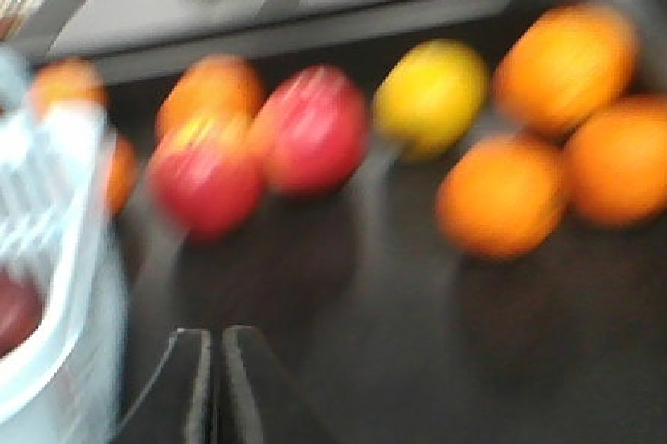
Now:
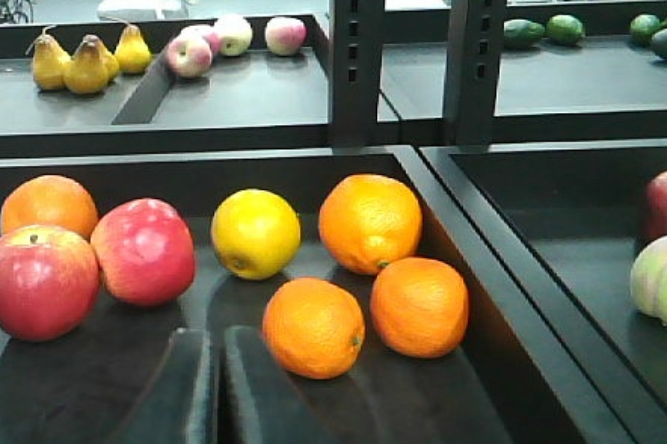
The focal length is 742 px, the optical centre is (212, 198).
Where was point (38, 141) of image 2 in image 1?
[189, 37]
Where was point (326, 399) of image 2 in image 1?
[519, 276]
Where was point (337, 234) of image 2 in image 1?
[526, 90]
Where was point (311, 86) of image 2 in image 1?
out of view
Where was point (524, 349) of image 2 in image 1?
out of view
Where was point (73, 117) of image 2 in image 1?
[222, 6]
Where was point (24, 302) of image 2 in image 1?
[192, 202]
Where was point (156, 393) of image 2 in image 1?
on the gripper
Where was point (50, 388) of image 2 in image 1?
[227, 283]
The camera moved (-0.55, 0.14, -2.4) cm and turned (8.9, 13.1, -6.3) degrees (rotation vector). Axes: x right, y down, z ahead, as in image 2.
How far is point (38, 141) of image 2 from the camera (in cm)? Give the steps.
Same point in image 1: (189, 37)
Lens distortion: small
With the camera's turn undone = (189, 37) rotated by (-8.9, -13.1, 6.3) degrees = (29, 141)
Shift in x = 29 - 38 = -9 px, too small to triangulate
Depth by eye ≈ 92.3 cm
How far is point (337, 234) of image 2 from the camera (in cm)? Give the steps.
Same point in image 1: (526, 90)
Lens distortion: small
With the camera's turn undone = (526, 90) rotated by (-8.9, -13.1, 6.3) degrees = (342, 233)
Shift in x = 342 - 337 = 5 px, too small to triangulate
Depth by eye ≈ 68.5 cm
